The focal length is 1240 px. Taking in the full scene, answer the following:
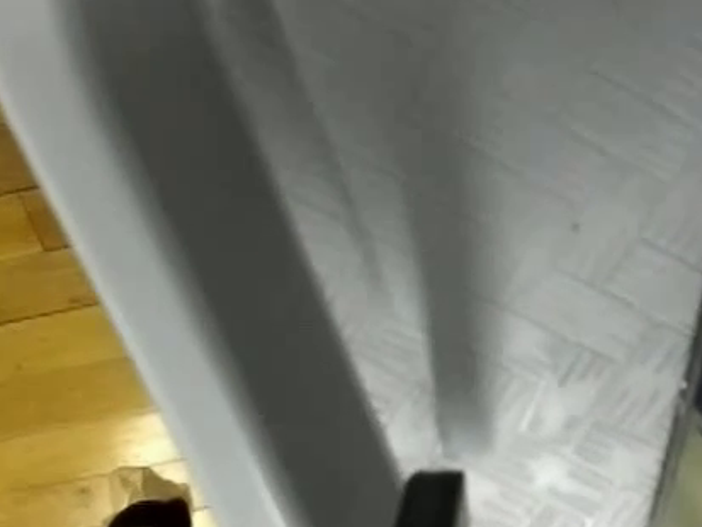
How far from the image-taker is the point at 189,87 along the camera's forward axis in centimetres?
15.3

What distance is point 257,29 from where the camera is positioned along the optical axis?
6.05 inches

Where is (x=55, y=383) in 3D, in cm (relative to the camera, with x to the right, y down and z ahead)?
(-28.1, 11.9, 126.5)

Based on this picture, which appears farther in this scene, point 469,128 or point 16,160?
point 16,160

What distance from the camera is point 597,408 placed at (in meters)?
0.165

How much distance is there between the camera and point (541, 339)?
0.534 ft

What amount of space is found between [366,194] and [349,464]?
0.037 meters

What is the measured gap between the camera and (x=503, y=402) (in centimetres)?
16.8

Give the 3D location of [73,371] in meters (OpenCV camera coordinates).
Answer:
(-0.261, 0.106, 1.256)

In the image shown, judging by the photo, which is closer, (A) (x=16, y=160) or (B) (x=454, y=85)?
(B) (x=454, y=85)

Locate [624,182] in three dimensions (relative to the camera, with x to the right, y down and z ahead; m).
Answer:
(0.034, -0.010, 0.152)

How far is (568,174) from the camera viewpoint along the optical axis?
0.153m

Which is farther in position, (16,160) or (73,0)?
(16,160)

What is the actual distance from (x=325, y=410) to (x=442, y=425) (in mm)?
17

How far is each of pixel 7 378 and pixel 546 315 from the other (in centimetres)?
117.1

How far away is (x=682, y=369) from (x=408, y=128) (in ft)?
0.157

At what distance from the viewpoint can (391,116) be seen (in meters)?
0.155

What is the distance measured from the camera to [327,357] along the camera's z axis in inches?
6.58

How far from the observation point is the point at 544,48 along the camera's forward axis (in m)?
0.148

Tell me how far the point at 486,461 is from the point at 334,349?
1.05 inches
